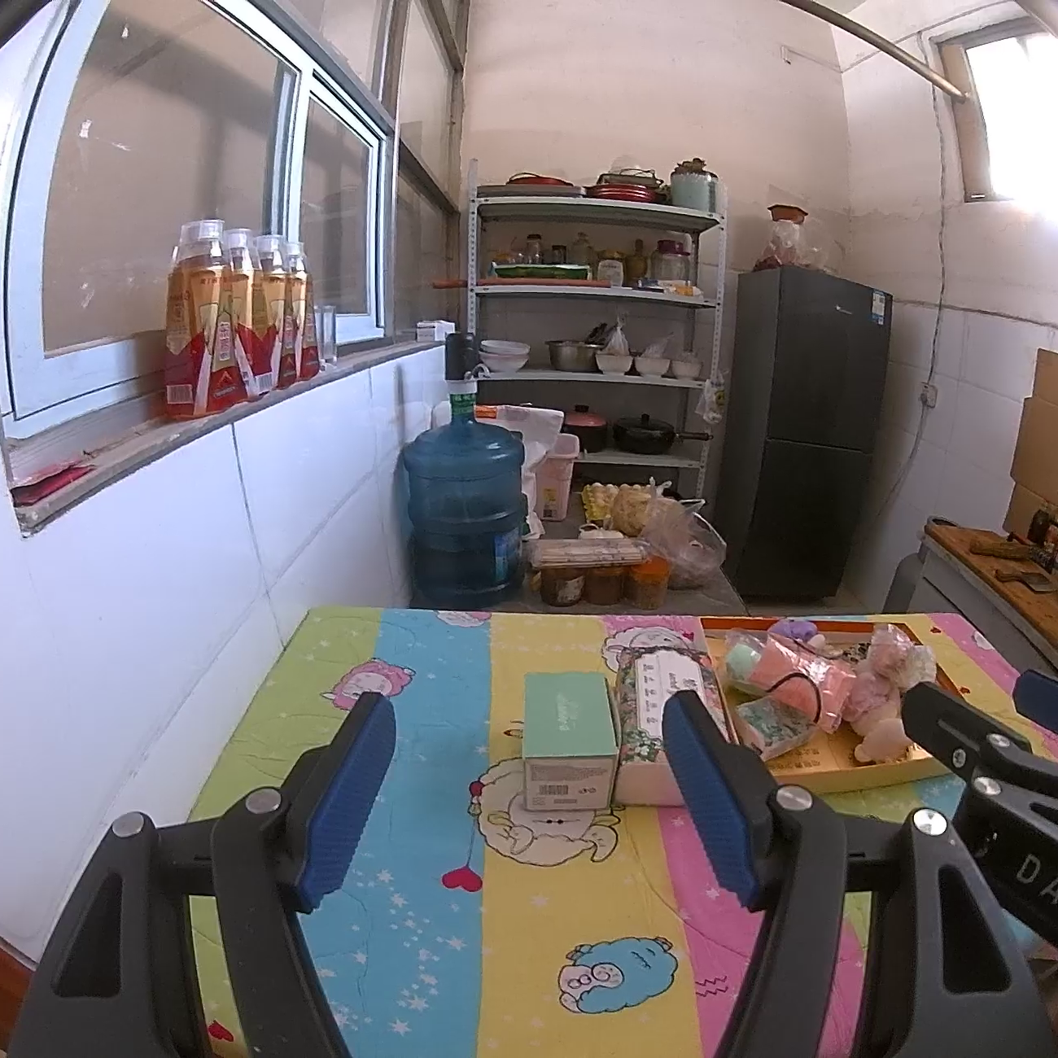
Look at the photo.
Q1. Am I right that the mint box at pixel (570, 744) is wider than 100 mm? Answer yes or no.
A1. No

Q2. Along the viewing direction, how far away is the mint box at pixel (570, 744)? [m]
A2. 0.328 m or so.

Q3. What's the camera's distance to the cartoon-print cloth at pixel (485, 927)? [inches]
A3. 10.3 in or so.

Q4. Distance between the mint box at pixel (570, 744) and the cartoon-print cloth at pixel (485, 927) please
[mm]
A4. My estimate is 142 mm.

